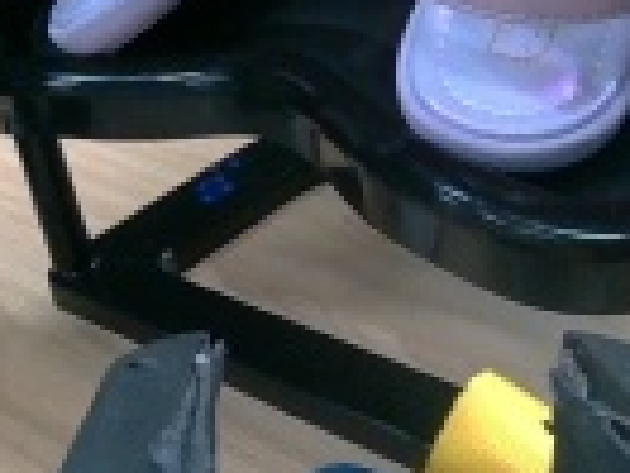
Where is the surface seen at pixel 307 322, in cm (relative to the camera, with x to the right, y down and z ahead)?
(-0.3, 3.2, 37.8)

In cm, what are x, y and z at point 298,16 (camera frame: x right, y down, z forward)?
(-0.5, -6.3, 31.1)

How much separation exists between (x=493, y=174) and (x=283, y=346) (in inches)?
5.42

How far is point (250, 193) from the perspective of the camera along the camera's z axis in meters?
0.444

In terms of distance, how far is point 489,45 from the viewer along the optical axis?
0.774ft

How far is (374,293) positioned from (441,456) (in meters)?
0.229

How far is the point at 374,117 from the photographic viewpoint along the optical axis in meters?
0.254

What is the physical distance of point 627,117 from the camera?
9.06 inches

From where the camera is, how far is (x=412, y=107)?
0.237 meters

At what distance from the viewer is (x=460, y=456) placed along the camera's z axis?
156mm

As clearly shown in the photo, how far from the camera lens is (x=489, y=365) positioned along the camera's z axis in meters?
0.341

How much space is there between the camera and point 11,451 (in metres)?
0.336

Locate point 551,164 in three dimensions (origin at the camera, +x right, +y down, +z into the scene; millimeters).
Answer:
(51, -15, 226)

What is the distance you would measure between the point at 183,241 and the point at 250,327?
0.072 m

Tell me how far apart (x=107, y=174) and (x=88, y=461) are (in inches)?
17.16

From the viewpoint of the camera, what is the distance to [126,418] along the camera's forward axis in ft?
0.279
